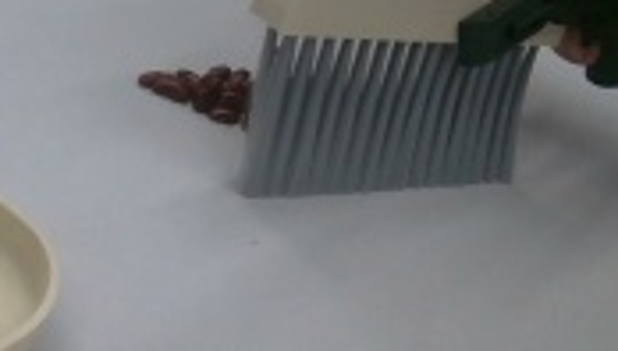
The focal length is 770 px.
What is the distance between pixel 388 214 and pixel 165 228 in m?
0.105

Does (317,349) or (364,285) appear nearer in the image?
(317,349)

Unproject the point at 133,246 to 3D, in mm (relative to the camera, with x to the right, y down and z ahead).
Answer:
(-61, 24, 261)

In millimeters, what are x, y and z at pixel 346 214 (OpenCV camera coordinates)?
(14, 17, 325)

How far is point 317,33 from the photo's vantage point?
11.25 inches

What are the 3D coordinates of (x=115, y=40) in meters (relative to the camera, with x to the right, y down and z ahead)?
(-0.093, -0.065, 0.366)

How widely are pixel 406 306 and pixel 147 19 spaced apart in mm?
200

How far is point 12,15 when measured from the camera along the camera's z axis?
0.349m

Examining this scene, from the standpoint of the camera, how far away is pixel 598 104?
51.6 cm

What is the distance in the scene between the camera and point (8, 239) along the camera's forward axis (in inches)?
8.78

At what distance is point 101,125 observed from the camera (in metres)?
0.308

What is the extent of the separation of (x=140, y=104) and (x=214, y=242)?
0.279ft

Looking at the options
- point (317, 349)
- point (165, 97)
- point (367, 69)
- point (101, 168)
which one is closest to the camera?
point (317, 349)

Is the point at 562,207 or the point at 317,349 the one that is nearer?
the point at 317,349

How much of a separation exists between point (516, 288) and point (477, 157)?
7.3 cm

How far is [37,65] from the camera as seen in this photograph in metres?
0.325

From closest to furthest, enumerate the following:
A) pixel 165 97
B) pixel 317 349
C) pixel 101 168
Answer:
pixel 317 349 < pixel 101 168 < pixel 165 97

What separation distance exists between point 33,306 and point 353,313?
0.117 meters

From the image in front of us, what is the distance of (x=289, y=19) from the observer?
276mm

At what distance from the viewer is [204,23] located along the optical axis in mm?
412

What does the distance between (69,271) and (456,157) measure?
19.5cm

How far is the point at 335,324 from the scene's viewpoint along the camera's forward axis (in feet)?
0.886

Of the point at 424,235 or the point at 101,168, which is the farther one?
the point at 424,235
